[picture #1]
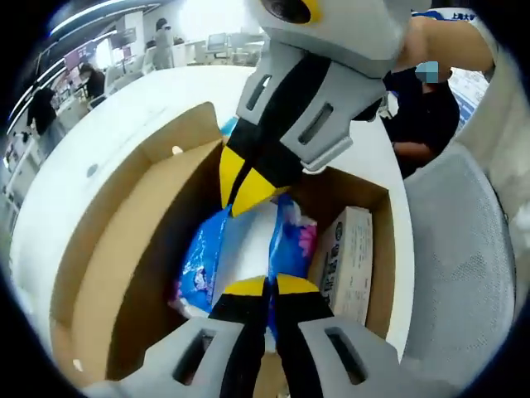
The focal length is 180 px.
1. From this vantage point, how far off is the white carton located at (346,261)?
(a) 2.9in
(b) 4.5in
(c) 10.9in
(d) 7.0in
(b)
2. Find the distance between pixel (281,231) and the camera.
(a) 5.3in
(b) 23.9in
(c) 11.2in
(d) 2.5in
(a)
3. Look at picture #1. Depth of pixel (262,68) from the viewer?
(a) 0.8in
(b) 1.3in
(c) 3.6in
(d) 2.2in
(c)
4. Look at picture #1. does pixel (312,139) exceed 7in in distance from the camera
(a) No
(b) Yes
(a)
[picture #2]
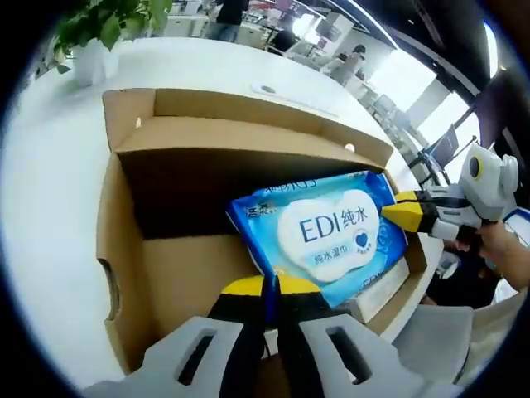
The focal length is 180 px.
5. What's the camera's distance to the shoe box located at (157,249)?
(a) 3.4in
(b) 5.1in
(b)
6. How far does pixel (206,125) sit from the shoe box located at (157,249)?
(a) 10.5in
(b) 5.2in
(b)
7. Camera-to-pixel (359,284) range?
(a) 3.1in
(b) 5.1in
(b)
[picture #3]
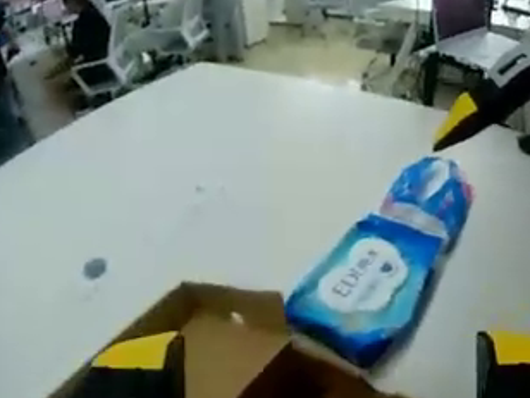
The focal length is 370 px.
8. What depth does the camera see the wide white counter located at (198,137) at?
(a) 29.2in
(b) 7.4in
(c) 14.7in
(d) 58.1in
(a)
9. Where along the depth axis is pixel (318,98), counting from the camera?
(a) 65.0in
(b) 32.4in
(b)
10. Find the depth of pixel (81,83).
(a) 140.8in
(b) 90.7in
(b)
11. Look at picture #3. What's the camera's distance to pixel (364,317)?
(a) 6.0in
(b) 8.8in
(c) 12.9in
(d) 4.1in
(c)
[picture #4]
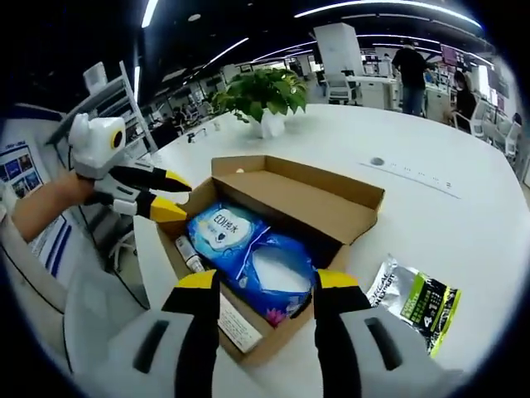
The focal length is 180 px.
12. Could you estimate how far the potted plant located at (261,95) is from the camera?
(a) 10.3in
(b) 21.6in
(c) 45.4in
(b)
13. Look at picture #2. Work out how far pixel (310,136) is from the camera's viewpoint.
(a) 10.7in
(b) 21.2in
(a)
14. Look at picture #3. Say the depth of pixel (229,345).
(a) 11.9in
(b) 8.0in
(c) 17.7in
(a)
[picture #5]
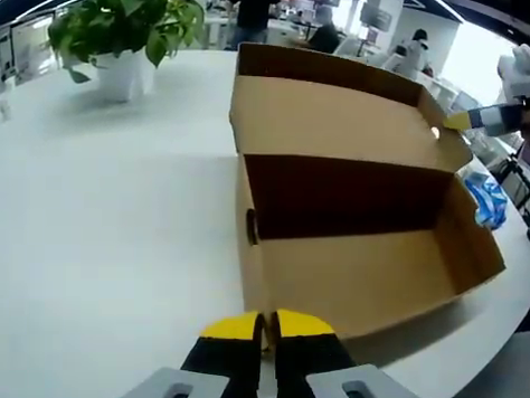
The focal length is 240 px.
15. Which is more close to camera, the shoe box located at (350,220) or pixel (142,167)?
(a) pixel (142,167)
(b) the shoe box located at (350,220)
(b)
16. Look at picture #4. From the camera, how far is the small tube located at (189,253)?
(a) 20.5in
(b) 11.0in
(b)
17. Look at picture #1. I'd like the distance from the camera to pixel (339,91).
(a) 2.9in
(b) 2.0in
(a)
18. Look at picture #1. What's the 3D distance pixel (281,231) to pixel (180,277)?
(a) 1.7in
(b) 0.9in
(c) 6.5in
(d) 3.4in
(d)
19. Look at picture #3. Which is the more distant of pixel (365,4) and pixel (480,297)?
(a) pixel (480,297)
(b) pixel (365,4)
(b)
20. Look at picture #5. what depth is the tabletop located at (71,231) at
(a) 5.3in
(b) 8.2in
(b)
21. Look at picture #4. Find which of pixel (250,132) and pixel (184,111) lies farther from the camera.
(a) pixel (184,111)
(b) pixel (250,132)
(a)
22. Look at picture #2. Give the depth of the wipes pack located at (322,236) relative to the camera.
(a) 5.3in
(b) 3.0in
(a)
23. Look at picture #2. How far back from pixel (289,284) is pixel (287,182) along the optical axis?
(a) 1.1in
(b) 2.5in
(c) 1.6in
(b)
